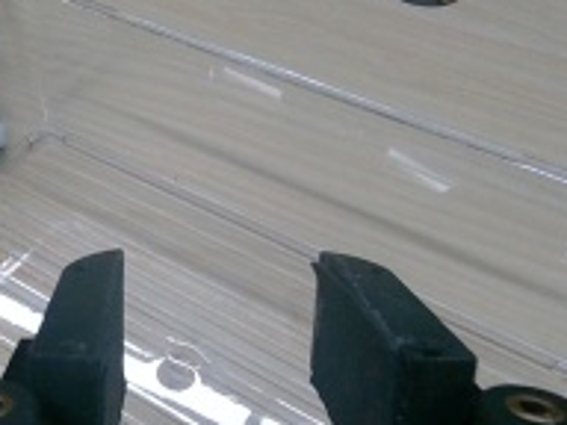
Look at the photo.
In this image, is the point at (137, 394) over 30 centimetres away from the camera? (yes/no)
no
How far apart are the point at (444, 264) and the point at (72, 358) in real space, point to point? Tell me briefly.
Roughly 22.8 centimetres.
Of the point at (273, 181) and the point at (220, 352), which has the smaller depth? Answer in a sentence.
That would be the point at (220, 352).
